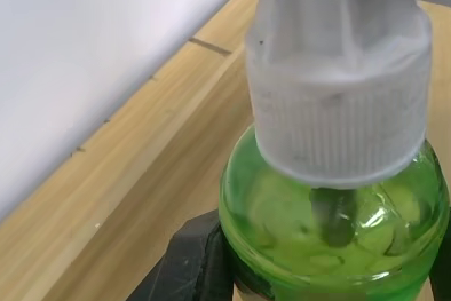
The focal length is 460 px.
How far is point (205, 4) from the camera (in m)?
0.472
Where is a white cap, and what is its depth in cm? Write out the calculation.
Pixel: (356, 123)
Edges: (246, 48), (430, 48)
Apparent size = 430 - 246 = 184 px
Physical size ~ 2.4 cm
Distance from the camera = focal length * physical size / apparent size = 460 * 2.4 / 184 = 6.0 cm
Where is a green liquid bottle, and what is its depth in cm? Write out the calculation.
Pixel: (303, 252)
Edges: (224, 231), (437, 249)
Apparent size = sqrt((437 - 224)**2 + (249 - 231)**2) = 214 px
Physical size ~ 3.6 cm
Distance from the camera = focal length * physical size / apparent size = 460 * 3.6 / 214 = 7.7 cm
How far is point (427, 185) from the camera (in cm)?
7.5
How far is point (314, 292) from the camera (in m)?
0.072
